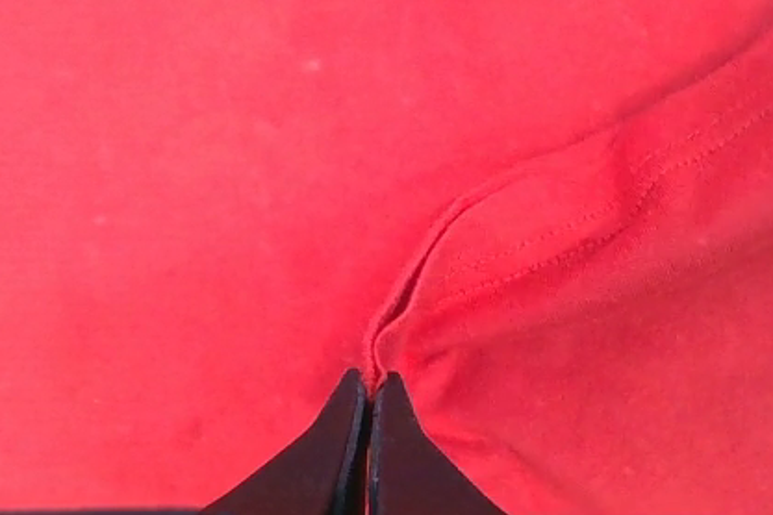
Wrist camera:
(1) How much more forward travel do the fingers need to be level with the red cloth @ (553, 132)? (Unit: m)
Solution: About 0.067 m
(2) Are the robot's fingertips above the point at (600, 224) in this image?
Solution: Nope
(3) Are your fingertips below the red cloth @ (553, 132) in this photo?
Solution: Yep
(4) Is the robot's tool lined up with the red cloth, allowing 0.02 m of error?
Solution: Nope
